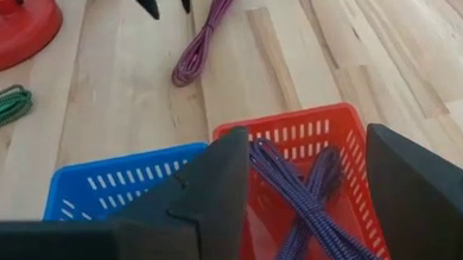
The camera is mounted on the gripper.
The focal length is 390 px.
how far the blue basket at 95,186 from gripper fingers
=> 23.8 cm
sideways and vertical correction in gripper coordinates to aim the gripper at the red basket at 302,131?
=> right: 1.3 cm and down: 9.8 cm
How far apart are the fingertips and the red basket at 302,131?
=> 20.8 cm
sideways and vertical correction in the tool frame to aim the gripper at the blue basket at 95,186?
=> left: 14.4 cm and down: 12.4 cm
